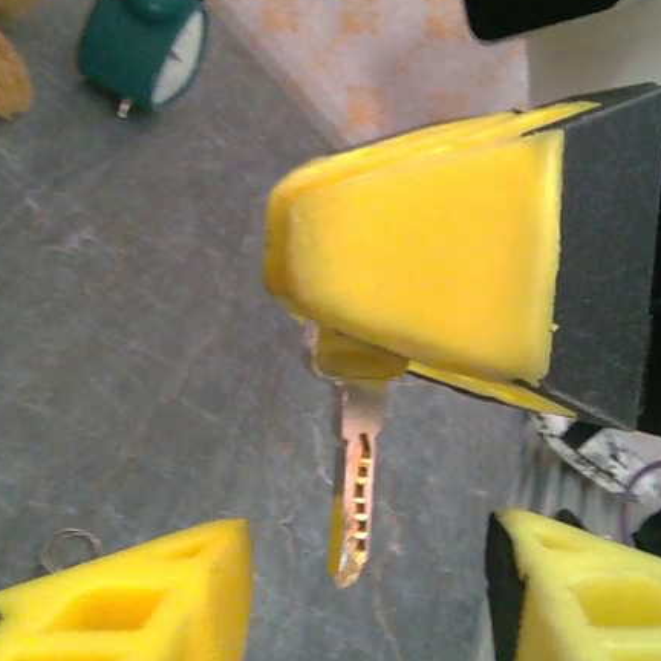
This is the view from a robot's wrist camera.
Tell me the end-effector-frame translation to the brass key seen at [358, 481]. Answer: 0.2 centimetres to the left, 1.0 centimetres up, 0.2 centimetres forward
